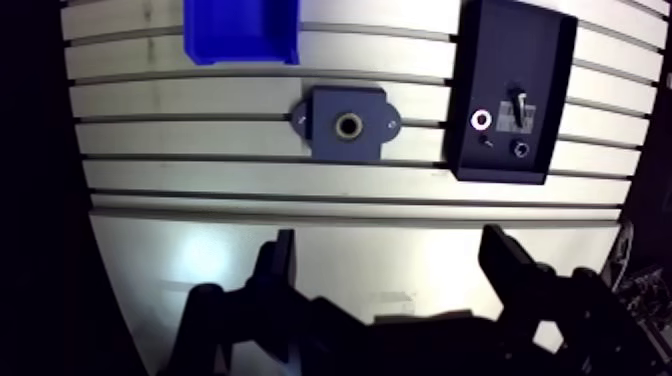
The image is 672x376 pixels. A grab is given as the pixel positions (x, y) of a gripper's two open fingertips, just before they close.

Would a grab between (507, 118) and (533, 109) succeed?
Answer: Yes

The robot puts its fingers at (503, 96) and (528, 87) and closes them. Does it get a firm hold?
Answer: Yes

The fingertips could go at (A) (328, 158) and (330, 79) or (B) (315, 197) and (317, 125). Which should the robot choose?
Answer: A

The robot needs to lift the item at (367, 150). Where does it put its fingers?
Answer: [[307, 155], [385, 140]]

